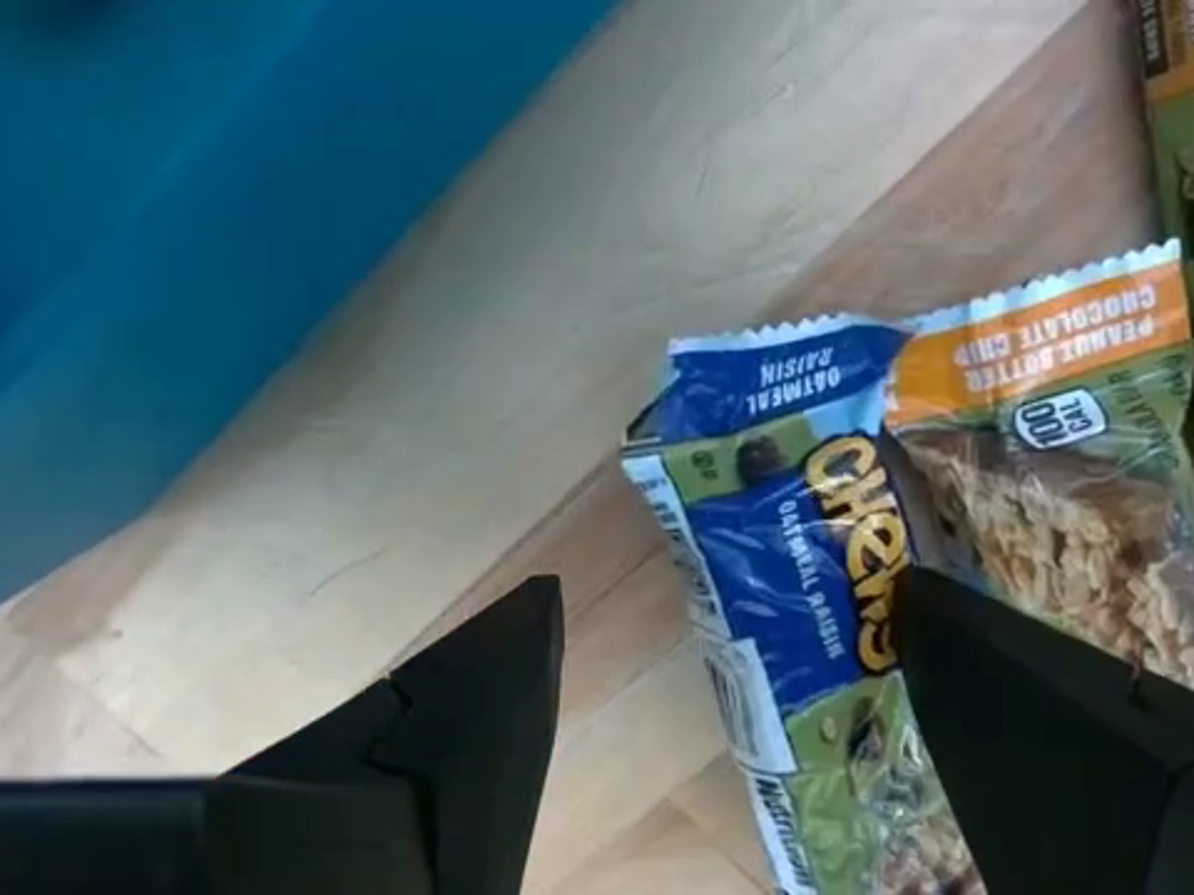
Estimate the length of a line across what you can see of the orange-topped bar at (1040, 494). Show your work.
True size ~ 3.5 cm
Opposite edges: (912, 512), (1193, 473)
Apparent size = sqrt((1193 - 912)**2 + (512 - 473)**2) = 284 px
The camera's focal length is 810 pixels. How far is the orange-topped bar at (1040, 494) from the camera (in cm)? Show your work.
Distance = focal length * true size / apparent size = 810 * 3.5 / 284 = 10.0 cm
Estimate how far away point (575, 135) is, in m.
0.10
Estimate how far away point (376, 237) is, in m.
0.10
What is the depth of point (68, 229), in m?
0.11
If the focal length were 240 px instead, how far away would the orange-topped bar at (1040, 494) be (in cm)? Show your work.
Distance = focal length * true size / apparent size = 240 * 3.5 / 284 = 3.0 cm
